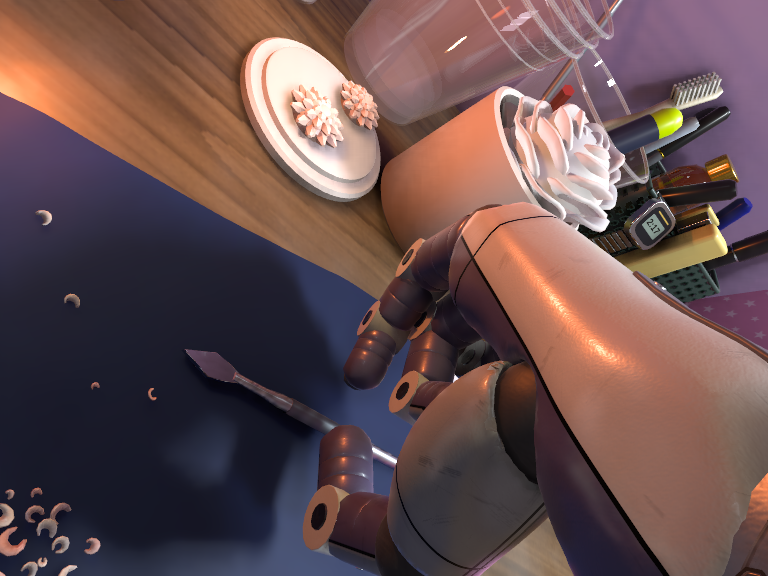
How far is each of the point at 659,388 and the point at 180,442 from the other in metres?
0.126

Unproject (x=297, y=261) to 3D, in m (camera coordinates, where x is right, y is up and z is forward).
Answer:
(-0.033, 0.010, 0.213)

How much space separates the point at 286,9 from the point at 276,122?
0.082 metres

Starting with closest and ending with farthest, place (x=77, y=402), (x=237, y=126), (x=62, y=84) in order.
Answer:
(x=77, y=402), (x=62, y=84), (x=237, y=126)

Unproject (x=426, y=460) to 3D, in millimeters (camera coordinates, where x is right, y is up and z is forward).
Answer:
(8, -32, 104)

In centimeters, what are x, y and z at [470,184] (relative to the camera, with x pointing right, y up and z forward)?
(3.6, 4.3, 23.4)

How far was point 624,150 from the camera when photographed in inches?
12.94

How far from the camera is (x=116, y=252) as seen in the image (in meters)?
0.160

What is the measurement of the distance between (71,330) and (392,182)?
157 millimetres

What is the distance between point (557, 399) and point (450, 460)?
0.024 m

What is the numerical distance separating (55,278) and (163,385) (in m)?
0.040

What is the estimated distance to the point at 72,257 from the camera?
0.493 ft

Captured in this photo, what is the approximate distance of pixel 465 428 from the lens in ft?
0.323

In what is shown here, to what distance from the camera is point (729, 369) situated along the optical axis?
0.076 meters

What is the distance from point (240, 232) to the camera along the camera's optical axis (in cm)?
19.7

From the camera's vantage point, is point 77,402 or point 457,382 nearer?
point 457,382

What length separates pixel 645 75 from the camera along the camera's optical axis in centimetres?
34.4

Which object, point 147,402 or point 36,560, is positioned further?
point 147,402

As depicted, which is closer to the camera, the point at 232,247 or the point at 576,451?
the point at 576,451

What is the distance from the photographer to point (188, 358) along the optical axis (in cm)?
16.4

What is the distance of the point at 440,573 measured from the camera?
0.111 meters

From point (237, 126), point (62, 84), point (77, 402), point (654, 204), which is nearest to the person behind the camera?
point (77, 402)

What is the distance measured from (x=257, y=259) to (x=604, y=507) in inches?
5.93
